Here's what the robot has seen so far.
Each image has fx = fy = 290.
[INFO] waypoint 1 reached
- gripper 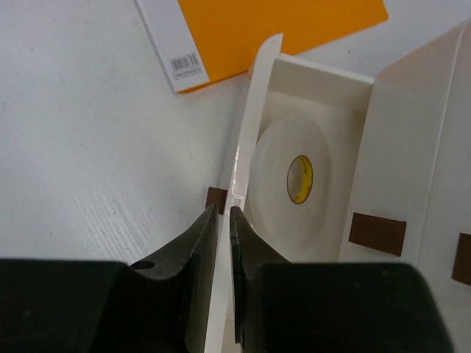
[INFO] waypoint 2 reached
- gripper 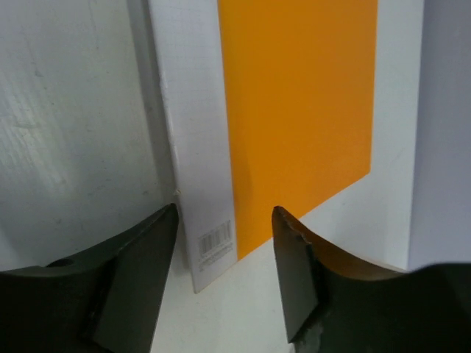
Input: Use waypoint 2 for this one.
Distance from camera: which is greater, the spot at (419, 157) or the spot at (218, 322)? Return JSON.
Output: {"value": "spot at (419, 157)"}
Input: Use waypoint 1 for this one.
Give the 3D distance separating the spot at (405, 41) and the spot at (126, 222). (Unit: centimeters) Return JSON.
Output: {"value_cm": 35.1}
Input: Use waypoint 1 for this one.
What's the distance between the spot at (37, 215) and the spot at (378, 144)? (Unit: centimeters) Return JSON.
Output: {"value_cm": 29.4}
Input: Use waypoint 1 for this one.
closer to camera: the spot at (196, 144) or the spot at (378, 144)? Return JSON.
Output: {"value": "spot at (378, 144)"}
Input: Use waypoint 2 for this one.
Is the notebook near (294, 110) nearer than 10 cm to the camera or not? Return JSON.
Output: {"value": false}
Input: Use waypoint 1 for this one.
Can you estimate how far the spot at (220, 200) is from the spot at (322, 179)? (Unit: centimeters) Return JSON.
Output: {"value_cm": 11.6}
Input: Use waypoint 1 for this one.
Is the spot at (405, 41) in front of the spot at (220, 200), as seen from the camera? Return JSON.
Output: {"value": false}
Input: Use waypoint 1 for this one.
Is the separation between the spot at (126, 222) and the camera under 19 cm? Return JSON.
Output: {"value": false}
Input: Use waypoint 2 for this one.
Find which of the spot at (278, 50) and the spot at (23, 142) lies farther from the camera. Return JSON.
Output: {"value": "spot at (278, 50)"}
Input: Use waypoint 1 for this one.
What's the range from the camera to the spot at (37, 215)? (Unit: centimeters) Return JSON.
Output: {"value_cm": 26.0}
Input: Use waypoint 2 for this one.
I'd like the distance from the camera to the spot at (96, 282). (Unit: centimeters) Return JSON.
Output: {"value_cm": 6.6}
